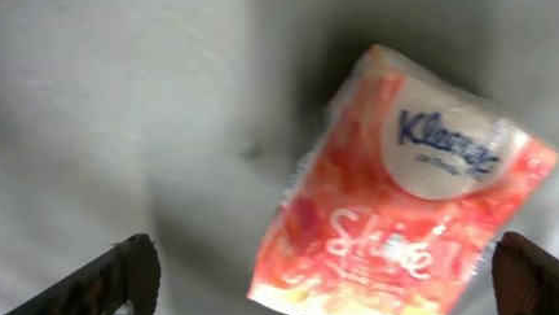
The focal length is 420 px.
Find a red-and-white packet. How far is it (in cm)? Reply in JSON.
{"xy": [423, 170], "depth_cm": 10.4}
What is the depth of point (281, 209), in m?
0.116
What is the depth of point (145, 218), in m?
0.131
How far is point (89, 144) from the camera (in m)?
0.121
